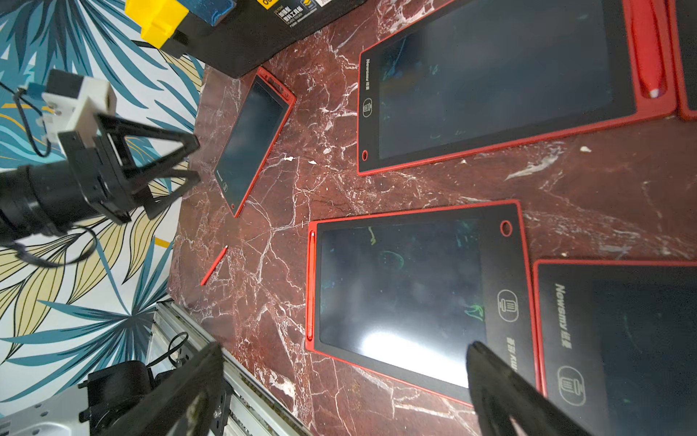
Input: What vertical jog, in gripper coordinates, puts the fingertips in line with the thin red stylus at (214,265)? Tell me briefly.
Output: It's 202 mm down.
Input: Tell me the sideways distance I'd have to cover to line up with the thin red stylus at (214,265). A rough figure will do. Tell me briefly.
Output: My estimate is 248 mm left.
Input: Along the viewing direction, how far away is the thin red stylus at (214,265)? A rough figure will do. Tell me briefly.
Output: Estimated at 468 mm.
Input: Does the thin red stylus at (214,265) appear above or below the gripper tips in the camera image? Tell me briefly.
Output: In the camera image, the thin red stylus at (214,265) is above the gripper tips.
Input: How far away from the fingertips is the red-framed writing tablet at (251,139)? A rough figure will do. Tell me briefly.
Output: Close to 418 mm.
